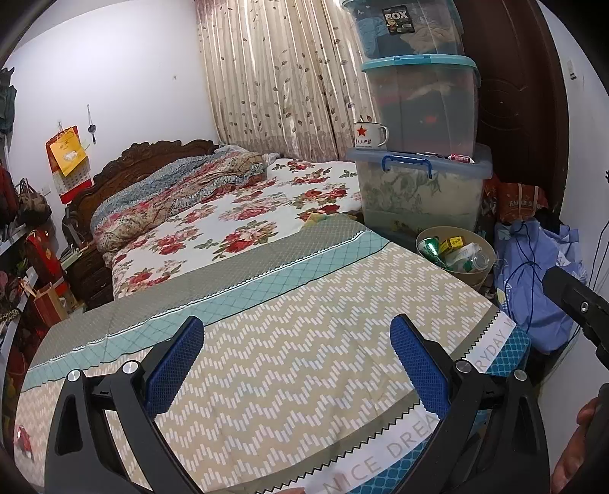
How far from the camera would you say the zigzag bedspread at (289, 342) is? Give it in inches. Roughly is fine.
13 inches

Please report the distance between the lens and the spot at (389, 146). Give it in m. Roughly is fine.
0.65 metres

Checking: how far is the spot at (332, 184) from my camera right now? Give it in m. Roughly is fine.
1.19 metres

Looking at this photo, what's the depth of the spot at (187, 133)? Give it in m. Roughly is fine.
2.02 metres

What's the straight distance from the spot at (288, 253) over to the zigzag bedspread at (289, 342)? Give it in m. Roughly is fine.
0.27 metres

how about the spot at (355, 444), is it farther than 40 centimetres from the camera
no

